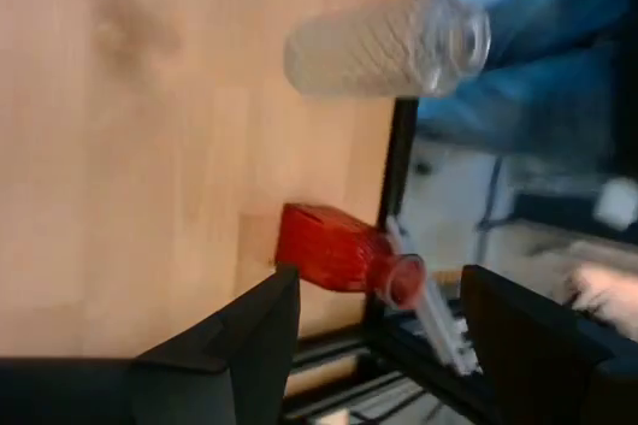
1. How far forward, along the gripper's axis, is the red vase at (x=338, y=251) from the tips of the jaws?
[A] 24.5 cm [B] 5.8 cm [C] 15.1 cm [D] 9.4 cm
C
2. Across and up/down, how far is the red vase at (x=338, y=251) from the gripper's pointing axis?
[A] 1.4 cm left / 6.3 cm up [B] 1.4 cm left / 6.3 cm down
B
